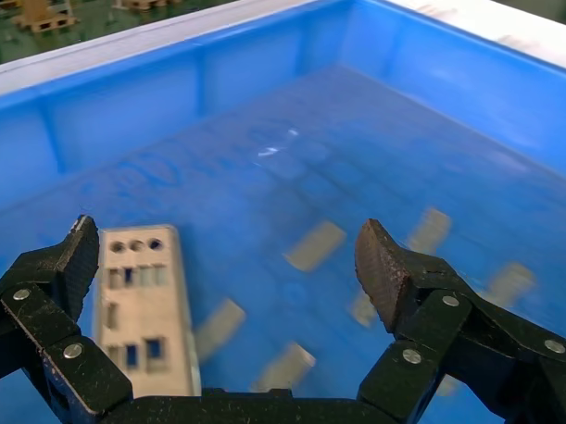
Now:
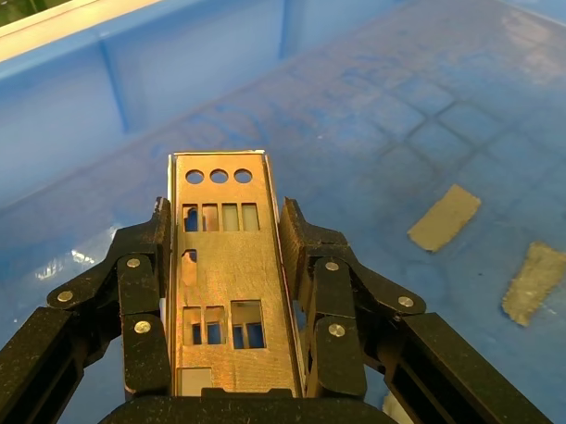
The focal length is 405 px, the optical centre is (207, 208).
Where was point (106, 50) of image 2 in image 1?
[45, 105]
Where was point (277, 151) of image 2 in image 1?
[190, 192]
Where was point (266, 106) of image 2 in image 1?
[183, 155]
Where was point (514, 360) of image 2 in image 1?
[356, 353]
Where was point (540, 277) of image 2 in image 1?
hidden
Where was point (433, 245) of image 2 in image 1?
[305, 267]
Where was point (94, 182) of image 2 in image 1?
[29, 214]
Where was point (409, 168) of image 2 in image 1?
[294, 207]
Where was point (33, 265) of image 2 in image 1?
out of view
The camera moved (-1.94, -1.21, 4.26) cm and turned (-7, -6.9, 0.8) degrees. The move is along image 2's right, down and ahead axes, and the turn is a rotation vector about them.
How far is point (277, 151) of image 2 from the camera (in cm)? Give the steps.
In image 1: (190, 192)
Lens distortion: small
Without the rotation = (190, 192) rotated by (7, 6.9, -0.8) degrees = (238, 142)
Parallax in x = 238 − 277 = -39 px
Pixels from centre = 238 − 207 = 31 px
Depth = (focal length × move right − pixels from centre × move ahead) / parallax = (405 × (-1.94) − 31 × 4.26) / (-39) = (-785.7 − 132.06) / (-39) = -917.76 / (-39) = 23.5 cm
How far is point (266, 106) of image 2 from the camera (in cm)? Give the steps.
In image 1: (183, 155)
Lens distortion: small
Without the rotation = (183, 155) rotated by (7, 6.9, -0.8) degrees = (231, 104)
Parallax in x = 231 − 266 = -35 px
Pixels from centre = 231 − 207 = 24 px
Depth = (focal length × move right − pixels from centre × move ahead) / parallax = (405 × (-1.94) − 24 × 4.26) / (-35) = (-785.7 − 102.24) / (-35) = -887.94 / (-35) = 25.4 cm
